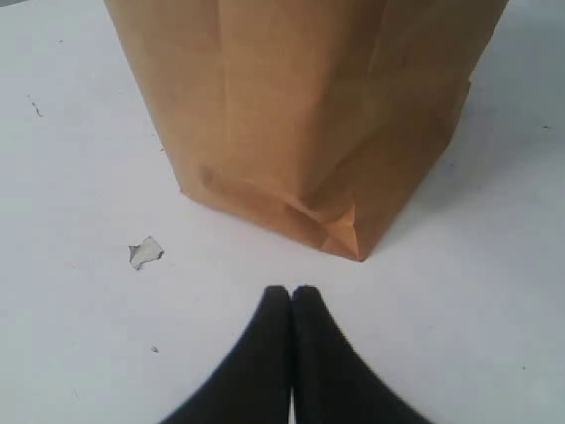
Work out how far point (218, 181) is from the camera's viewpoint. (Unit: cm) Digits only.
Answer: 27.6
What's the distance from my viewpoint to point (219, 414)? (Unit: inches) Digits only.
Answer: 2.7
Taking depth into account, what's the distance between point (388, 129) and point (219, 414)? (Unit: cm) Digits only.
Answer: 21.2
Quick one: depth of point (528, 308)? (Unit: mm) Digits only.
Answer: 234
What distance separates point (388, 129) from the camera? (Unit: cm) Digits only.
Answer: 25.7
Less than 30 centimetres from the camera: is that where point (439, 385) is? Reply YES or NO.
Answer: YES
